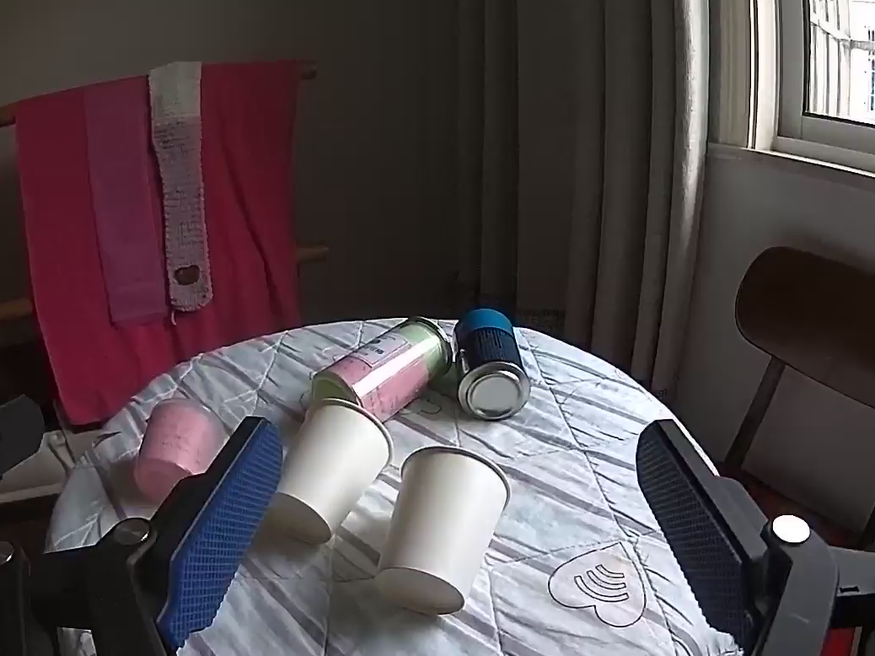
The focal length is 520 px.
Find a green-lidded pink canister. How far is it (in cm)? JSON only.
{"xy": [389, 371], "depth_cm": 44.5}
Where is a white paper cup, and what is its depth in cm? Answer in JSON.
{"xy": [454, 492], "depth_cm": 28.7}
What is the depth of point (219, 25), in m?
1.231
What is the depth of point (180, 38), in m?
1.189
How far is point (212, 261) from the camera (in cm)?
113.4
